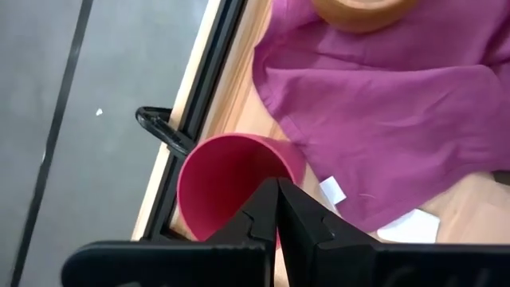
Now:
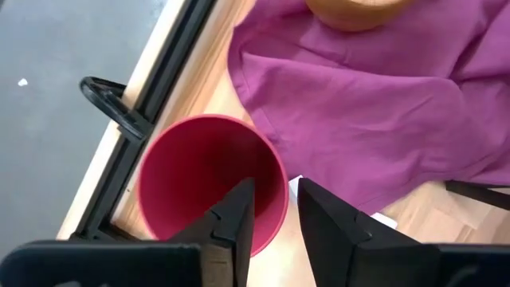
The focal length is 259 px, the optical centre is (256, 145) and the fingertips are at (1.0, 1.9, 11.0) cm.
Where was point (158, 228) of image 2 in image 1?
[198, 231]
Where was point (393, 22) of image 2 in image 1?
[410, 16]
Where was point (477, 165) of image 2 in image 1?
out of view
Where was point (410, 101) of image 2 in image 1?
[435, 93]
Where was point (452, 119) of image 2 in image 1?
[484, 106]
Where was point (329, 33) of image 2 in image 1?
[345, 36]
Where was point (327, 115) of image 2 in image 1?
[351, 116]
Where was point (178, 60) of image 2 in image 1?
[211, 82]
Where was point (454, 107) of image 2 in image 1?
[485, 93]
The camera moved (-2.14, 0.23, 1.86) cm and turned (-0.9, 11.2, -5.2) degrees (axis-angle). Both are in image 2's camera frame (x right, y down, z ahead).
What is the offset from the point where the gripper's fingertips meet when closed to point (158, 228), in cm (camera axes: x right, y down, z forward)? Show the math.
Match in image 1: (198, 231)
Lens distortion: small
Without the rotation = (198, 231) rotated by (0.9, -11.2, 5.2) degrees = (134, 224)
Shift in x = 134 - 158 = -24 px
Pixels from centre = 134 - 256 = -122 px
Depth = (focal length × move right - pixels from centre × move ahead) / shift = (259 × (-2.14) - (-122) × 1.86) / (-24) = (-554.26 - (-226.92)) / (-24) = -327.34 / (-24) = 13.6 cm
Right of the camera = (x - centre x) × depth / focal length = (158 - 256) × 13.6 / 259 = -5.1 cm
Down from the camera = (y - centre y) × depth / focal length = (228 - 145) × 13.6 / 259 = 4.4 cm
From the fingertips = (right, down, depth) - fingertips = (-5.1, 4.4, 13.6) - (1.0, 1.9, 11.0) = (-6.1, 2.5, 2.6) cm
Between the fingers? no
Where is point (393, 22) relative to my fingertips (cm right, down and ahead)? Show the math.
Match in image 1: (410, 16)
Lens distortion: small
Without the rotation = (410, 16) rotated by (0.9, -11.2, 5.2) degrees = (359, 34)
Shift in x = 359 - 393 = -34 px
Pixels from centre = 359 - 256 = 103 px
Depth = (focal length × move right - pixels from centre × move ahead) / shift = (259 × (-2.14) - 103 × 1.86) / (-34) = (-554.26 - 191.58) / (-34) = -745.84 / (-34) = 21.9 cm
Right of the camera ≈ 11.7 cm
Down from the camera ≈ -10.5 cm
From the fingertips = (right, down, depth) - fingertips = (11.7, -10.5, 21.9) - (1.0, 1.9, 11.0) = (10.7, -12.4, 10.9) cm
Between the fingers? no
